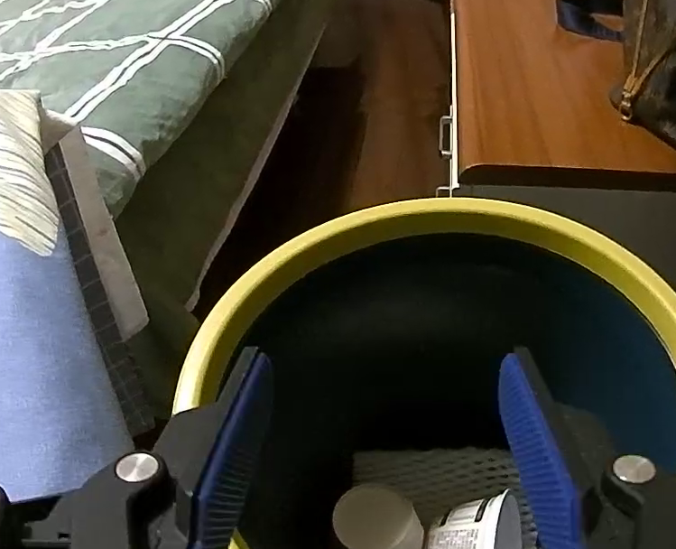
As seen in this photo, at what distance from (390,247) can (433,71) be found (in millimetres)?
1959

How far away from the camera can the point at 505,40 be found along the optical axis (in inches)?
29.32

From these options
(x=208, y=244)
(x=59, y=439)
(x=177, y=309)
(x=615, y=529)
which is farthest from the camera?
(x=208, y=244)

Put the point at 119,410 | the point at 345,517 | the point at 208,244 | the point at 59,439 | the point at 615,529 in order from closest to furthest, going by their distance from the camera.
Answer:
the point at 615,529 < the point at 59,439 < the point at 119,410 < the point at 345,517 < the point at 208,244

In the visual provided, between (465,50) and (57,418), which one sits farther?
(465,50)

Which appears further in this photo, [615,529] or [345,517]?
[345,517]

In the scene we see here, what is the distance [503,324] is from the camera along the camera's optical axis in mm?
324

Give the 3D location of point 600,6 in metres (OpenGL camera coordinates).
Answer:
(0.435, 0.442, -0.771)

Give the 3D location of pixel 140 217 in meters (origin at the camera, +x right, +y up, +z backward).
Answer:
(-0.283, 0.077, -0.755)

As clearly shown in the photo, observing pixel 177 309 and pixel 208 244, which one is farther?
pixel 208 244

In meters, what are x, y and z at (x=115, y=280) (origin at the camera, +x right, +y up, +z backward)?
(-0.215, -0.009, -0.506)

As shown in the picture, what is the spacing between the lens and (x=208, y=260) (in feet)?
3.173

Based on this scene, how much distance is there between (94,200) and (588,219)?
1.604 feet

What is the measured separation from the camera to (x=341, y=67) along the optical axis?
86.23 inches

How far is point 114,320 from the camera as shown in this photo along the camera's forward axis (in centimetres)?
51.4

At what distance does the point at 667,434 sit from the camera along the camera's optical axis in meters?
0.220

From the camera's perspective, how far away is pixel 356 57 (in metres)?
2.222

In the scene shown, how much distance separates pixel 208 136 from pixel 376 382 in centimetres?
71.0

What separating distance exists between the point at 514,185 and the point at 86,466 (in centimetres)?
48.3

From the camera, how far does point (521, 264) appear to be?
0.297 metres

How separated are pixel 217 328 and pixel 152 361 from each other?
467 mm

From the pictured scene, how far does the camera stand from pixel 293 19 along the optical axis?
1309 mm

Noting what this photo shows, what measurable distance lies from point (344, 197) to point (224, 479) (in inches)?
60.69
